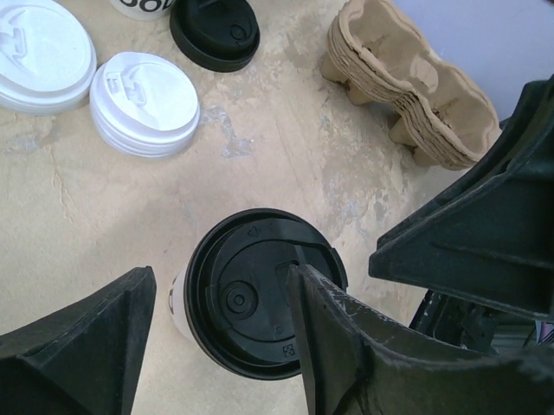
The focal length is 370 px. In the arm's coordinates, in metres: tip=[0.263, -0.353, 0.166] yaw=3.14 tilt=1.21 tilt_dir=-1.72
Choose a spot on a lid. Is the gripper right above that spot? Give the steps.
Lid: pixel (252, 299)
Where the gripper would land: (200, 285)
Error right in the image ≈ 0.024 m
Error up in the image ≈ -0.006 m
Image right, in the arm's axes = (cos(yaw), sin(yaw)) = (cos(3.14), sin(3.14)) = (-1.000, 0.002)
Image up, in the arm's axes = (-sin(yaw), cos(yaw)) = (-0.002, -1.000)
Move = error right × image right + error up × image up = 0.024 × (-1.000, 0.002) + (-0.006) × (-0.002, -1.000) = (-0.024, 0.006) m
Target = tip + move = (0.263, -0.353) + (-0.024, 0.006) = (0.239, -0.347) m
Distance to move = √((-0.024)² + 0.006²) = 0.025 m
Lined up (within 0.02 m)? 0.025 ≥ 0.02, so no
